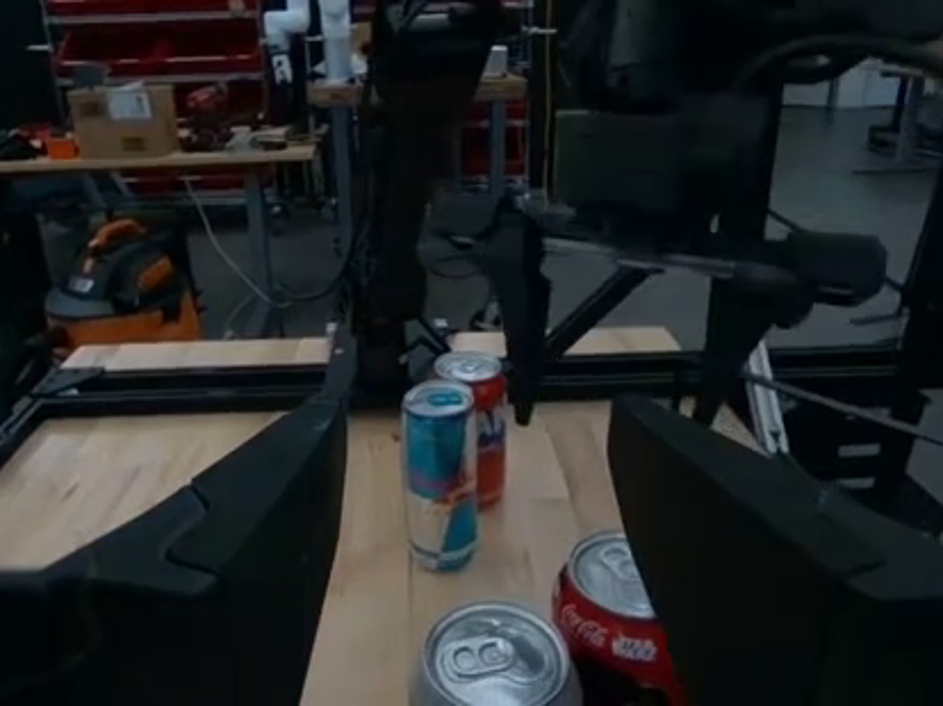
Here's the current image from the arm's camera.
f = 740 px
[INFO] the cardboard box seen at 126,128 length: 14.0 inches
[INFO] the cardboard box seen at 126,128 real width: 9.5 inches
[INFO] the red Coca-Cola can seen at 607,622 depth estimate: 12.2 inches
